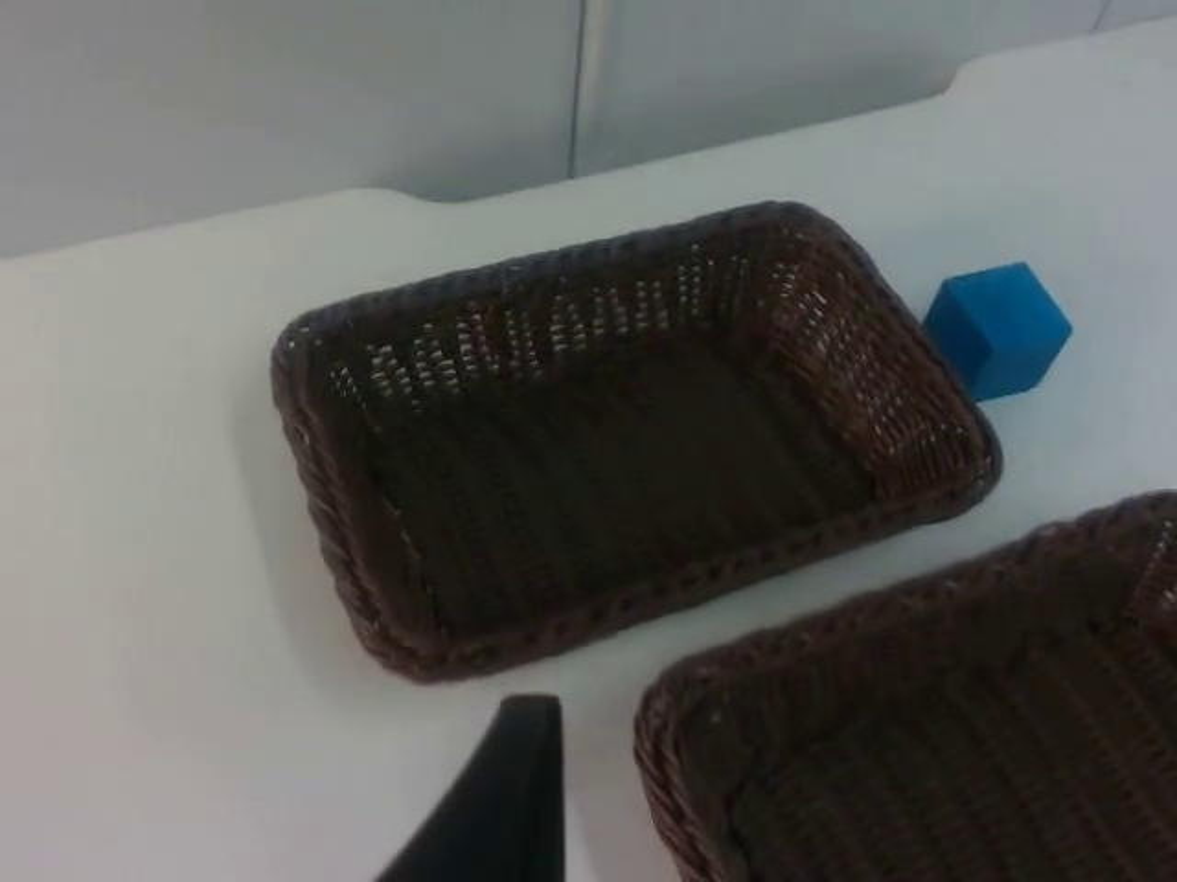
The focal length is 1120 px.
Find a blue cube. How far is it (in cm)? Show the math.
Pixel: (995, 327)
Opposite edges: (960, 274), (1036, 383)
Span in pixels = sqrt((1036 - 960)^2 + (383 - 274)^2) = 133 px
Actual span: about 7.2 cm
Depth = focal length * actual span / span in pixels = 1120 * 7.2 / 133 = 60.6 cm
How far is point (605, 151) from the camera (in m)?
0.720
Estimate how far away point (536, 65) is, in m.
0.646
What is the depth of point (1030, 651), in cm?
50.8
